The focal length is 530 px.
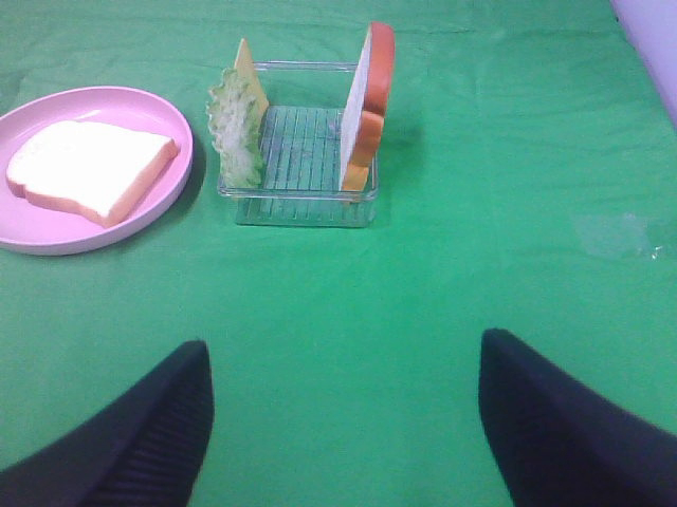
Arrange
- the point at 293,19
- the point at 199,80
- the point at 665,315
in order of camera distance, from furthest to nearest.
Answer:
the point at 293,19 → the point at 199,80 → the point at 665,315

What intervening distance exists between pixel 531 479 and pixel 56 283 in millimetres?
419

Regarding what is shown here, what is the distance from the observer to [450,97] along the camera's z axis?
0.588 m

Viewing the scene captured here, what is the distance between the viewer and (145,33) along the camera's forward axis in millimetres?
669

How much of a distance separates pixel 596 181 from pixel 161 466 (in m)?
0.505

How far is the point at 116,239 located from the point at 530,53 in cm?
51.5

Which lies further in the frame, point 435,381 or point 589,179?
point 589,179

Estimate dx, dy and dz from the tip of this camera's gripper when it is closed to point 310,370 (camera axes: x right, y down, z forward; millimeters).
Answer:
(-21, 66, 257)

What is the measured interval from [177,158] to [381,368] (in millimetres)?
281

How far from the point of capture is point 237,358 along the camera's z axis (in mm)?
383

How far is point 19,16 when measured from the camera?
69.3 cm

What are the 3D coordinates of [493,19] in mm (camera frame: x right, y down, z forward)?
(202, -281, 696)

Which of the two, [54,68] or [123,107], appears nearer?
[123,107]

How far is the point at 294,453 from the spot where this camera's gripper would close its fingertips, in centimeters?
24.8

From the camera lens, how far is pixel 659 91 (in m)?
0.598

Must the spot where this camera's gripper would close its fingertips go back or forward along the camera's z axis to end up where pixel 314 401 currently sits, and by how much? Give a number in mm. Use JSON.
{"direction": "forward", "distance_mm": 242}

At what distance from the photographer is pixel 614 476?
68mm

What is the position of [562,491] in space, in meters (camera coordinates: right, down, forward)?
(0.035, 0.040, 0.084)

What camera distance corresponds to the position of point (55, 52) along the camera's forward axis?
25.15 inches

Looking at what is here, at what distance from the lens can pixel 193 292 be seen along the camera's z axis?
1.377 ft

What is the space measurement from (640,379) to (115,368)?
0.370 m

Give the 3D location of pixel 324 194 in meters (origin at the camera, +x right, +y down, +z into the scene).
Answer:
(-0.012, -0.033, 0.434)

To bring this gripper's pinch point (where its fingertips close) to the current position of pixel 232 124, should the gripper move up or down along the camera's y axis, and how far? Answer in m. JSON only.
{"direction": "up", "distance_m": 0.125}

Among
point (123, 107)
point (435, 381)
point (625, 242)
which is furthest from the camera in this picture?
point (123, 107)

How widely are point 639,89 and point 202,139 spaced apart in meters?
0.485

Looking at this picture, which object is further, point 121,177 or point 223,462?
point 121,177

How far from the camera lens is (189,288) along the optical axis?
16.61 inches
